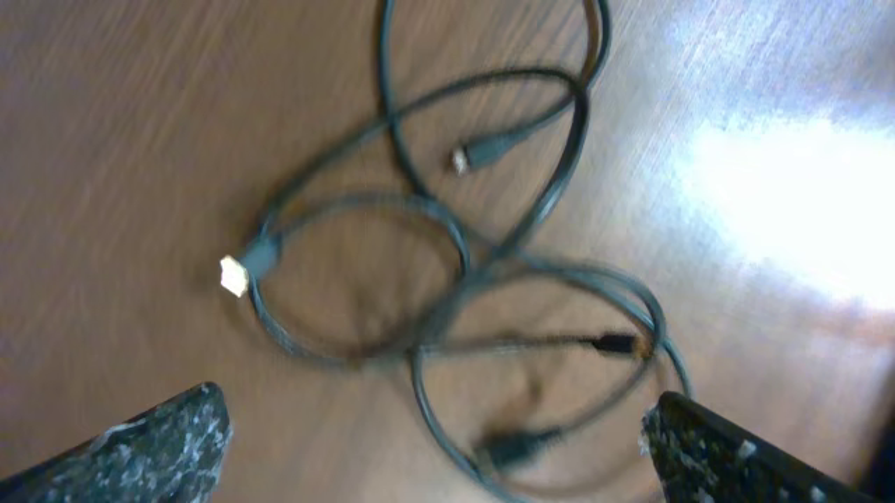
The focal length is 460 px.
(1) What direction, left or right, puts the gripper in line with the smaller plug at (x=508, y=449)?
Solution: right
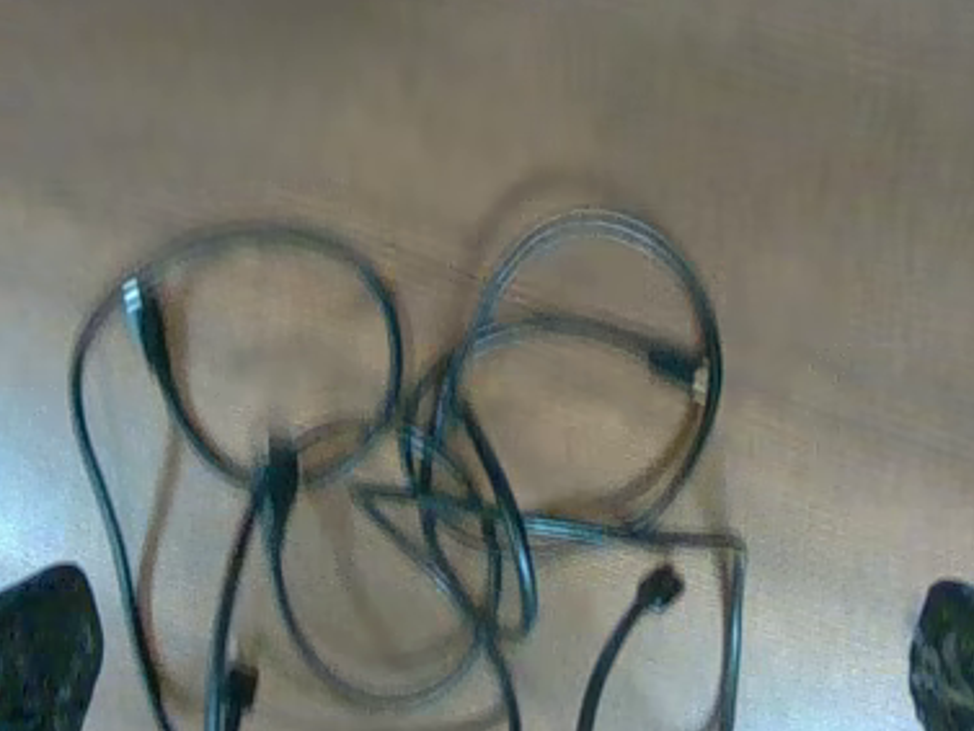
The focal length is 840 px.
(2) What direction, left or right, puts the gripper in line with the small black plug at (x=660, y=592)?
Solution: right
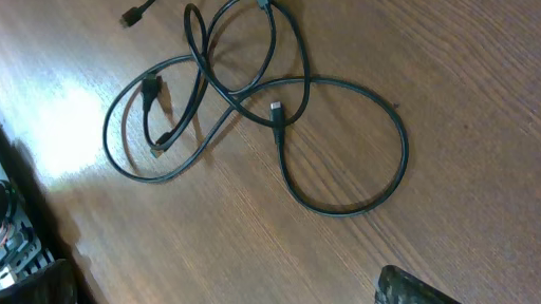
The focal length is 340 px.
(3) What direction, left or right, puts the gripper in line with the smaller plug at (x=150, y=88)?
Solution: left
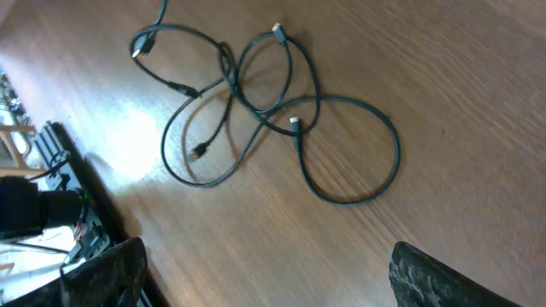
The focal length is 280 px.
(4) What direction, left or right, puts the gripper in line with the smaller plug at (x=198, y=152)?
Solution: left
